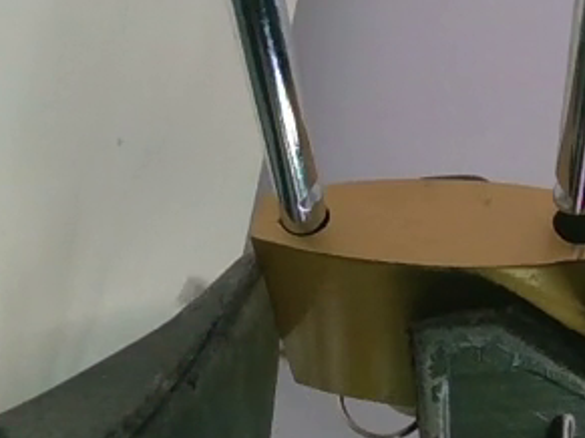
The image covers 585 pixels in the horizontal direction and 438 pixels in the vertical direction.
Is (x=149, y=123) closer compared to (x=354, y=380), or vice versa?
(x=354, y=380)

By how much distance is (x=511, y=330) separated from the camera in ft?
0.40

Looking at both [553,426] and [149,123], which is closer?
[553,426]

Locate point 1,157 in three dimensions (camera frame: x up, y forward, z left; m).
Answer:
(0.033, 0.485, 0.147)

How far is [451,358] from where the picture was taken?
0.13 meters

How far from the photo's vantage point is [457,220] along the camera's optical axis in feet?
0.42

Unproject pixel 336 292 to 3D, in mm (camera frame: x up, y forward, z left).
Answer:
(-11, 129, -7)

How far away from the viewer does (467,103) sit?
2.466 ft

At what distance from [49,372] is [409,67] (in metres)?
0.39

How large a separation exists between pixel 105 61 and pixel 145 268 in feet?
0.53

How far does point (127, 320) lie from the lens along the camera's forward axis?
2.087 ft

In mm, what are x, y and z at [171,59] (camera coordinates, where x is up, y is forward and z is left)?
(108, 603, 78)

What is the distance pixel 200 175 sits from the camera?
2.216 feet

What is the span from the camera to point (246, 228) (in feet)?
2.52

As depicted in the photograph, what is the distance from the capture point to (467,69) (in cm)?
74.9

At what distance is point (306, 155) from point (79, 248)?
46.1 centimetres

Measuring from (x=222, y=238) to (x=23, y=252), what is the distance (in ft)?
0.76

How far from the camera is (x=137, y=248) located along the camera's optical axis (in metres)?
0.62
